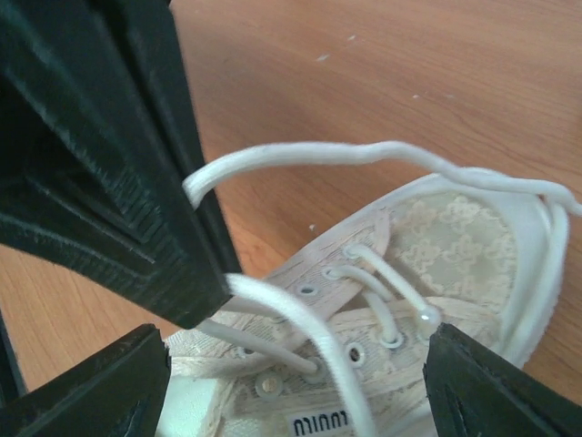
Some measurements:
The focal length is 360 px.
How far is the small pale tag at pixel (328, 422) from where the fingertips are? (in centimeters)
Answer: approximately 4.5 cm
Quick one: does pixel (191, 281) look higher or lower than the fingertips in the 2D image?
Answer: higher
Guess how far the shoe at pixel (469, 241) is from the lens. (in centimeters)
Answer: approximately 15.5 cm
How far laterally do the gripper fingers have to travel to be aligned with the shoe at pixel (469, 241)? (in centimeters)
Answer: 7.6 cm to the right
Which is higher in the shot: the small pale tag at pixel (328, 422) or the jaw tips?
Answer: the jaw tips
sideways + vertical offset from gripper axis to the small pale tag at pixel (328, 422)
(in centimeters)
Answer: 1.1 cm to the right and 4.3 cm down
